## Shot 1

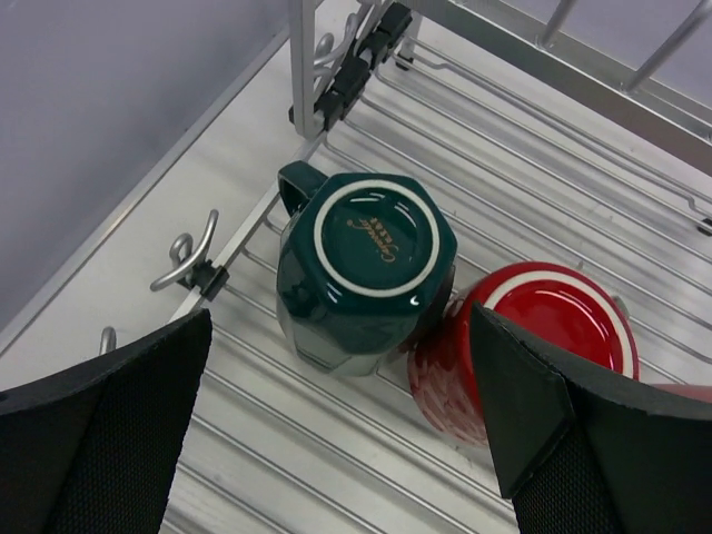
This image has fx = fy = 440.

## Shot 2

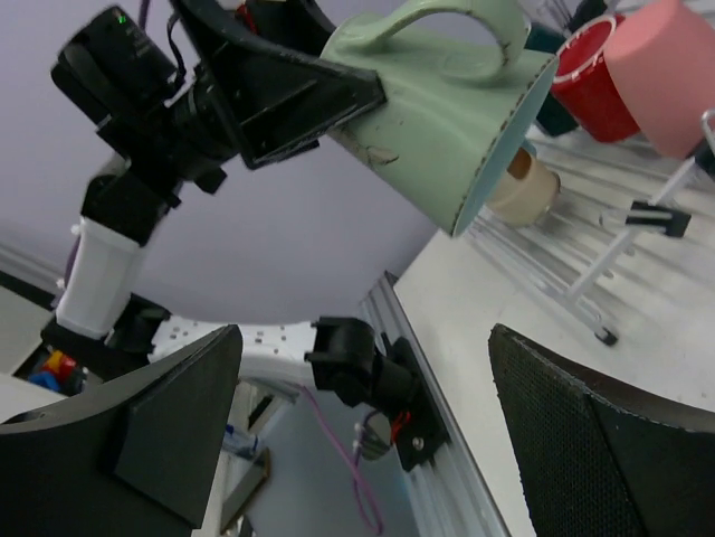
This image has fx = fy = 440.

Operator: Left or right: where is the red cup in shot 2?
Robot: right
